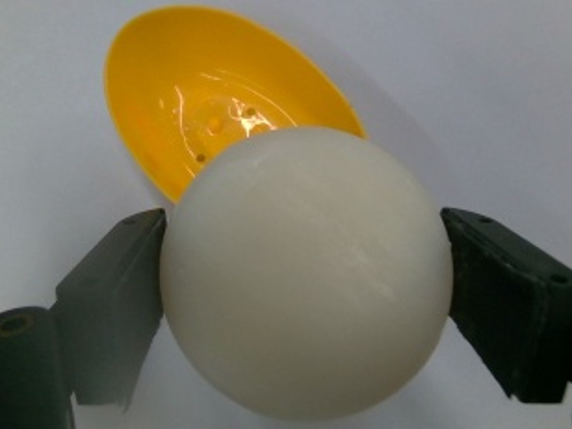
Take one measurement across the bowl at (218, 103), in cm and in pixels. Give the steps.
Real span: about 7.9 cm
Edge pixels: (115, 122), (303, 57)
Span in pixels = sqrt((303 - 115)^2 + (122 - 57)^2) = 199 px
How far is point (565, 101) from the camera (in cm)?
19.6
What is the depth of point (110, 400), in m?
0.068
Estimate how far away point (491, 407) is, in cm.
17.4
